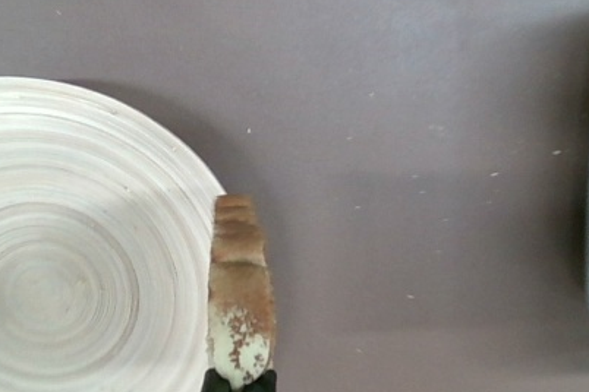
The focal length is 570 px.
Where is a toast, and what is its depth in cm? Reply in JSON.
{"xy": [241, 306], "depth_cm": 14.9}
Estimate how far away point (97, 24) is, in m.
0.38
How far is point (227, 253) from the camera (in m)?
0.17
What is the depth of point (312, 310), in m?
0.42
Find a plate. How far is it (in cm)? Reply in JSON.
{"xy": [12, 281], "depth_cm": 39.1}
